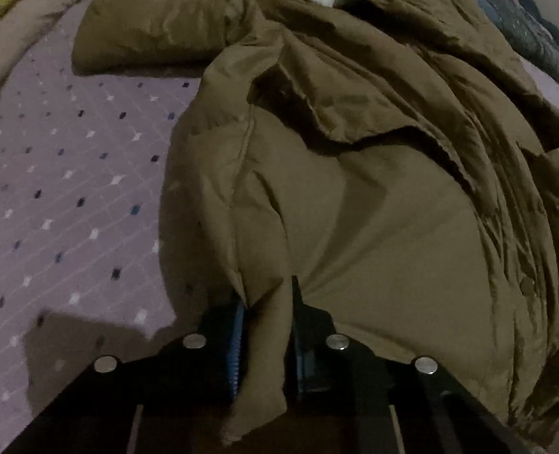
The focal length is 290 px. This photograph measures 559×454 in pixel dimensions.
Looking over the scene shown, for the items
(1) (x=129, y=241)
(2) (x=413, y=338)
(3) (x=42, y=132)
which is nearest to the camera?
(2) (x=413, y=338)

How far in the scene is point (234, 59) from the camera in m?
0.18

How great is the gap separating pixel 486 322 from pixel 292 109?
8.59 inches

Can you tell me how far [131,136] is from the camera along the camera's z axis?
0.21 meters

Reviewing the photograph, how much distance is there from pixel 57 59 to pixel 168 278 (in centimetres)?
36.8

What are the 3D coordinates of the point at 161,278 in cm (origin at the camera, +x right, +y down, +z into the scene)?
(-7.2, 3.2, 16.6)

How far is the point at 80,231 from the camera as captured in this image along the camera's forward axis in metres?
0.17

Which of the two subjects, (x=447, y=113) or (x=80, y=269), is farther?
(x=447, y=113)

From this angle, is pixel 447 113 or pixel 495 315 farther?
pixel 447 113

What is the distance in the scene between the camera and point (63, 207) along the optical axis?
176 mm

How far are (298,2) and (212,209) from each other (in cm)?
32.1

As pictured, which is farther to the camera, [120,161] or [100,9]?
[100,9]

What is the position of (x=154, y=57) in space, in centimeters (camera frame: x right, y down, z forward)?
(-13.0, -18.0, 24.9)

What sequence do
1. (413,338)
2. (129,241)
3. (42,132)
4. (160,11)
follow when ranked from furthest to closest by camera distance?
1. (160,11)
2. (42,132)
3. (129,241)
4. (413,338)

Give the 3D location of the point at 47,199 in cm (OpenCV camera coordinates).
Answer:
(-18.4, -2.2, 17.7)

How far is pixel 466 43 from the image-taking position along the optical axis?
26.9 cm

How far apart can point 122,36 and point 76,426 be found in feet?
1.14

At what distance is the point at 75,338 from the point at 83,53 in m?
0.31

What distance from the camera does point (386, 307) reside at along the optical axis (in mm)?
151

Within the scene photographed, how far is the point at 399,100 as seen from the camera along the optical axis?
243 mm

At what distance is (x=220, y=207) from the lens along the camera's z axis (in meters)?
0.13

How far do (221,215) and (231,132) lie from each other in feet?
0.19

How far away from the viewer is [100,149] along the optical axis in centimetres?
20.3
